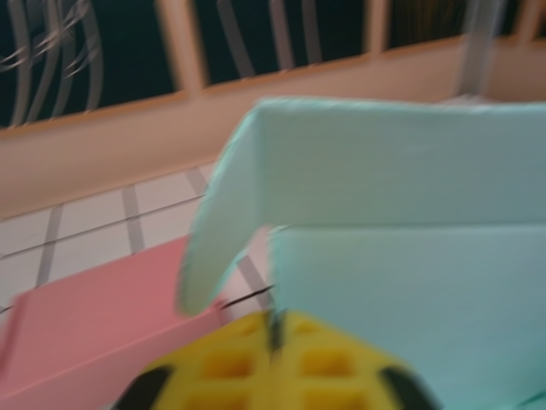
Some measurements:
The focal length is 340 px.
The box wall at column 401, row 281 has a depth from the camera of 11.6 centimeters.
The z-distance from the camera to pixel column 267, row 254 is 35.3 centimeters.
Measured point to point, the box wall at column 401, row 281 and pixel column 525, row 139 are 5.7 centimeters apart.
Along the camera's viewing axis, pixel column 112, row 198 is 49.0 centimeters out.
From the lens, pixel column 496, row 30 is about 67.0 centimeters away.
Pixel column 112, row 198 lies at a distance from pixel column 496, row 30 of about 78.4 centimeters.
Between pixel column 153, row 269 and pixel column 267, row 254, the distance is 11.7 centimeters.
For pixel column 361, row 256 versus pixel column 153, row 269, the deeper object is pixel column 153, row 269.
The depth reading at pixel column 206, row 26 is 49.7 centimeters.
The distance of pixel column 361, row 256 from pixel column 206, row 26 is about 49.8 centimeters.
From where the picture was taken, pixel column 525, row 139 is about 8.3 centimeters away.
